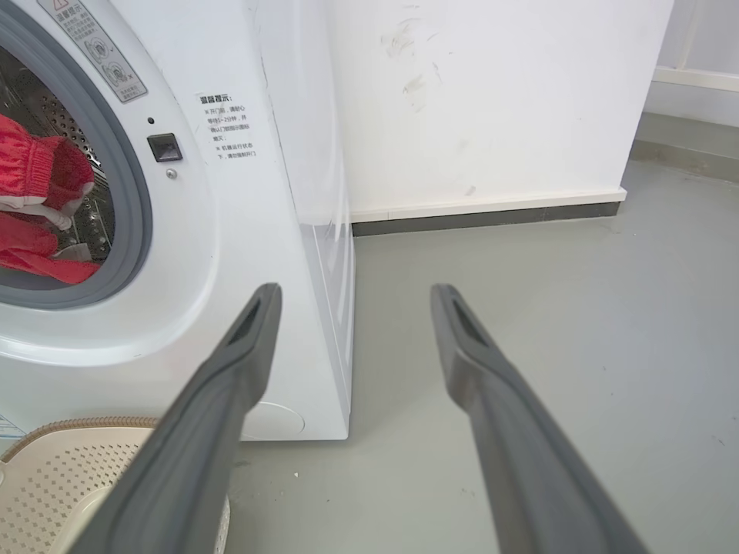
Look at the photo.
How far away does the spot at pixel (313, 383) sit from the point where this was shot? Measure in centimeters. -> 47.2 centimeters
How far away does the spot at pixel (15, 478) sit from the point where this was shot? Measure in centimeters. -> 45.0 centimeters
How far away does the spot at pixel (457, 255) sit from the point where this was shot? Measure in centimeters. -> 93.0 centimeters
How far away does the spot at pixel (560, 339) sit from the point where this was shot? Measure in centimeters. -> 71.4 centimeters
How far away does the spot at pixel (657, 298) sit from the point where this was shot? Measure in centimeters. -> 76.7 centimeters
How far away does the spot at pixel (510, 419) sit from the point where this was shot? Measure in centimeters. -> 7.3 centimeters
